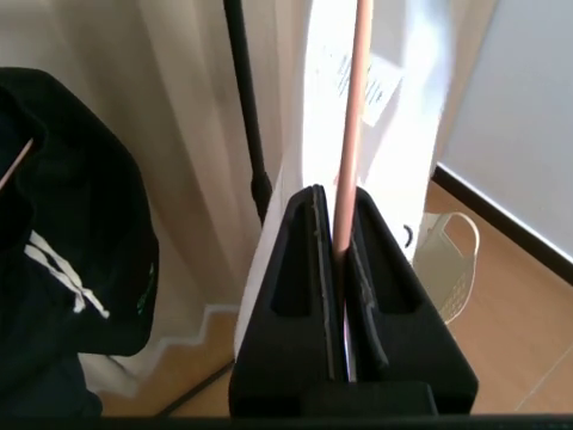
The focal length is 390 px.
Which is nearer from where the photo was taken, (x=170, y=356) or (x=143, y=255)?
(x=143, y=255)

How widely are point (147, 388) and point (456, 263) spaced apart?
1.041 metres

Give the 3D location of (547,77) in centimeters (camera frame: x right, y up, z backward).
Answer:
(76.7, 40.6, -112.1)

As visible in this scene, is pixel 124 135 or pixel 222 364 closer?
pixel 124 135

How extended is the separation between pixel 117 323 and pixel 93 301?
0.332 feet

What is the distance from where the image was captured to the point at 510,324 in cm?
132.8

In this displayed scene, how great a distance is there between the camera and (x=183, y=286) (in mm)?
1194

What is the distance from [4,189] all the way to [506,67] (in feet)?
4.389

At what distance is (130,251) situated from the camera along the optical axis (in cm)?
64.9

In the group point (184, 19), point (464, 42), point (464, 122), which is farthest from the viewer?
point (464, 122)

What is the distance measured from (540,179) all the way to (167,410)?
4.685ft

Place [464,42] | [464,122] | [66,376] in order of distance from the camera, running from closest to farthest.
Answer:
[66,376]
[464,42]
[464,122]

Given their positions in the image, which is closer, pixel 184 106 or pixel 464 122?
pixel 184 106

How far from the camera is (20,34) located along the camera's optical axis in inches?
21.26

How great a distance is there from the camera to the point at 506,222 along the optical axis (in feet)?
5.015

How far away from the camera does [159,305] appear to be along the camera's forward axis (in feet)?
3.737

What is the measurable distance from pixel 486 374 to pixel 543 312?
34.2 centimetres

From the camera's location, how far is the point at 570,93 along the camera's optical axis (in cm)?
108.9

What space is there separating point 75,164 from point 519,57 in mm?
1233

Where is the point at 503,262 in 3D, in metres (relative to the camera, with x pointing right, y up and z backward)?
(0.849, -0.185, -1.504)

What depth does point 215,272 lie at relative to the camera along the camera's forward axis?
121.8 centimetres

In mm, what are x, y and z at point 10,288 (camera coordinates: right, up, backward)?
(-278, -74, -401)

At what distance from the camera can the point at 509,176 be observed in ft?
4.630
